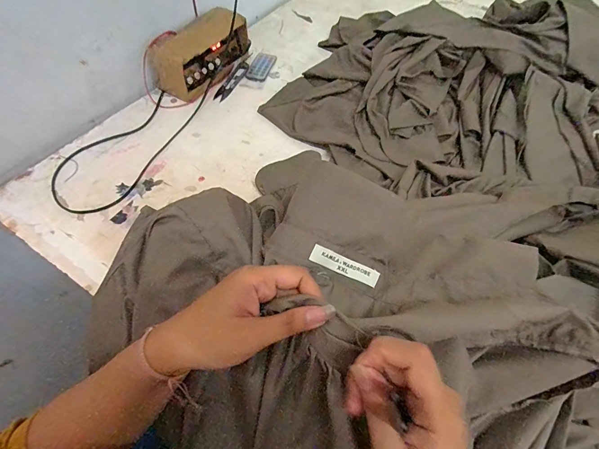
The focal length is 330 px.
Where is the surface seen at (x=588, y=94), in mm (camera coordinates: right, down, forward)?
(488, -221, 560)

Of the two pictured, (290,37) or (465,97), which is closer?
(465,97)

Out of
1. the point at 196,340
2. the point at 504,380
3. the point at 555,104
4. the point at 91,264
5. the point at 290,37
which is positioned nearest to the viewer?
the point at 196,340

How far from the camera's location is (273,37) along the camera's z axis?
0.698 metres

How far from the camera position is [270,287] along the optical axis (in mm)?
255

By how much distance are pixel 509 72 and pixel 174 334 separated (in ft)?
1.992

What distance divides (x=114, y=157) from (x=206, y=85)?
20.9cm

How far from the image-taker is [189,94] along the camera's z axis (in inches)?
22.87

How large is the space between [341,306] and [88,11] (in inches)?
20.44

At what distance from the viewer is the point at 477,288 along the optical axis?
1.010 ft

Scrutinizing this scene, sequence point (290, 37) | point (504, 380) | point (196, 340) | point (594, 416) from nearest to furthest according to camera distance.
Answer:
point (196, 340), point (504, 380), point (594, 416), point (290, 37)

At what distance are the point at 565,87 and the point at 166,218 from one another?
673mm

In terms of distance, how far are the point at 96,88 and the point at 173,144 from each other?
0.496 ft

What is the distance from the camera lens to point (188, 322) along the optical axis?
242 millimetres

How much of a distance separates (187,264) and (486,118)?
501 millimetres

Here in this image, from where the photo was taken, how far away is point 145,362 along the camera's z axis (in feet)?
0.808

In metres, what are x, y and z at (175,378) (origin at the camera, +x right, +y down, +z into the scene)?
(-0.096, 0.119, 0.255)

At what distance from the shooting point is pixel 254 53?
0.656m

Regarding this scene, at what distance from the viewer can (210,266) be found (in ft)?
1.081

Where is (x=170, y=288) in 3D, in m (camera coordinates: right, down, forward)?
(-0.123, 0.061, 0.315)

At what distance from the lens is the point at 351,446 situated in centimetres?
24.1

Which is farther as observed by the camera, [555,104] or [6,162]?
[555,104]

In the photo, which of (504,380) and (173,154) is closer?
(504,380)
